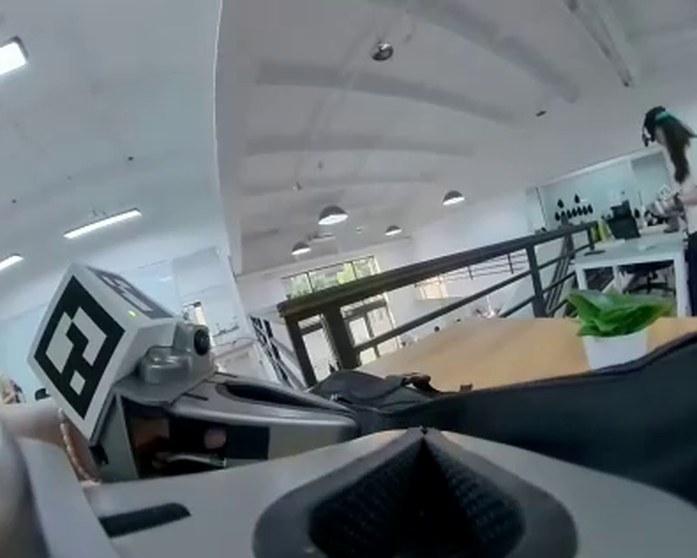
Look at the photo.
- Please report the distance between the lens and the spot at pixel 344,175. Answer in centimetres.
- 614cm
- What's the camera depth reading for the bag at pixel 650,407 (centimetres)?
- 6cm
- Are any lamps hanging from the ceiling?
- Yes, several are.
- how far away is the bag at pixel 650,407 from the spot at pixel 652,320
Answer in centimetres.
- 28cm
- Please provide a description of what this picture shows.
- The picture shows a tilted view of a bright indoor space with a dark railing, a wooden surface holding a potted plant and a black fabric item, a gripper device bearing a black-and-white marker cube, and a person in the background.
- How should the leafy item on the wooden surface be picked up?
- Grip its pot gently, keeping it upright.
